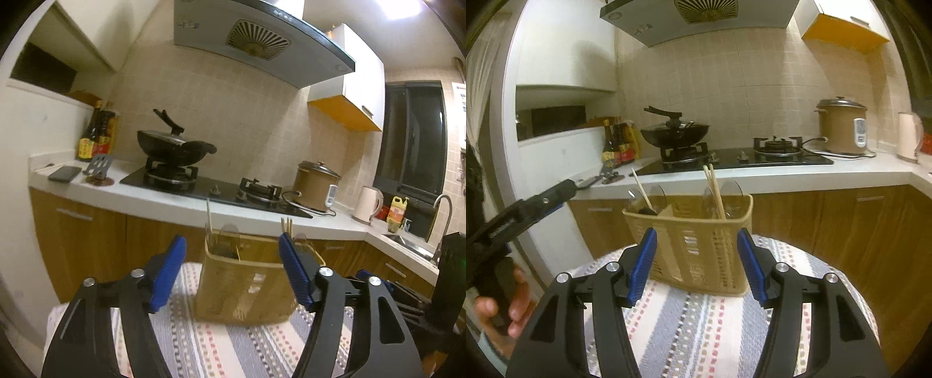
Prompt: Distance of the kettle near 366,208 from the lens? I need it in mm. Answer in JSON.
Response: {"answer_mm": 919}

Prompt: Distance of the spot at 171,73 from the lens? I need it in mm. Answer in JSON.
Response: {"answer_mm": 816}

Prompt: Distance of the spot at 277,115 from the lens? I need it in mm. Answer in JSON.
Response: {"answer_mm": 1051}

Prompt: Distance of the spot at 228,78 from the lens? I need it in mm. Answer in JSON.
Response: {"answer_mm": 910}

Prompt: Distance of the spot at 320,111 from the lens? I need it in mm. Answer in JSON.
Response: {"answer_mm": 1131}

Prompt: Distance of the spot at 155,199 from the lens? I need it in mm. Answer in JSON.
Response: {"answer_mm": 428}

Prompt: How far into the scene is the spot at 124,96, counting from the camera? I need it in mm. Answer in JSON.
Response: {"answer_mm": 771}

